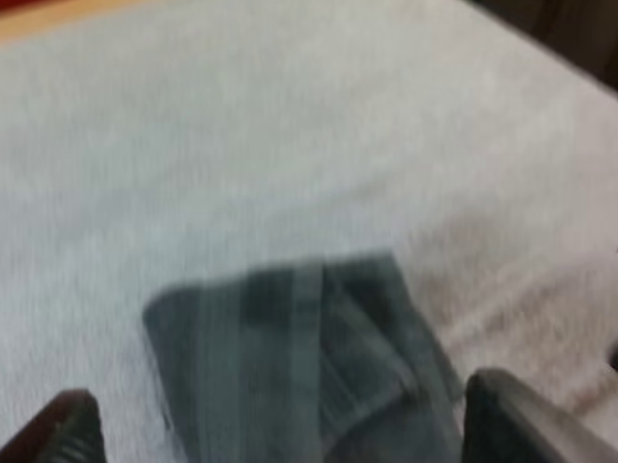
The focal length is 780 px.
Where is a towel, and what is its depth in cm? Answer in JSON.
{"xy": [327, 414], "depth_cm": 40.5}
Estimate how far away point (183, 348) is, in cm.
42.6
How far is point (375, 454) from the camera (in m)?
0.398
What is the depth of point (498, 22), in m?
0.620
